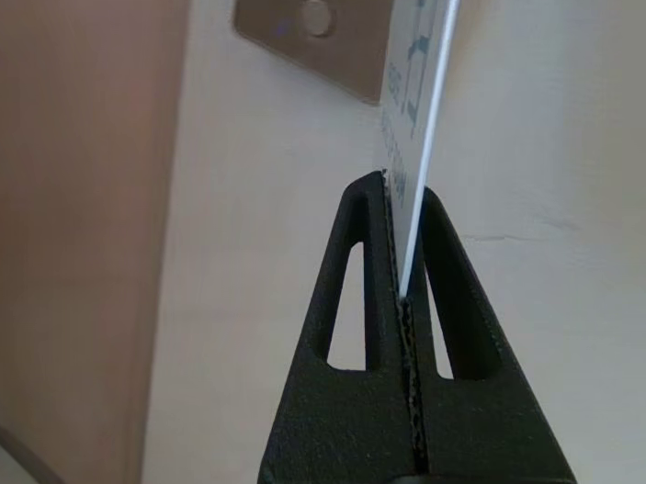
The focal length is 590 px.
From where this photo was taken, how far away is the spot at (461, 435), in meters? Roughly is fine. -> 0.07
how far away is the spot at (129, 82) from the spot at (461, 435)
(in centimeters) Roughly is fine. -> 32
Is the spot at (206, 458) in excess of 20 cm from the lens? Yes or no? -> yes
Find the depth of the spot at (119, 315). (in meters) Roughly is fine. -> 0.48
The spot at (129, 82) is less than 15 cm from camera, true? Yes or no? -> no
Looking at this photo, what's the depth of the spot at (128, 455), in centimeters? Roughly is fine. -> 62
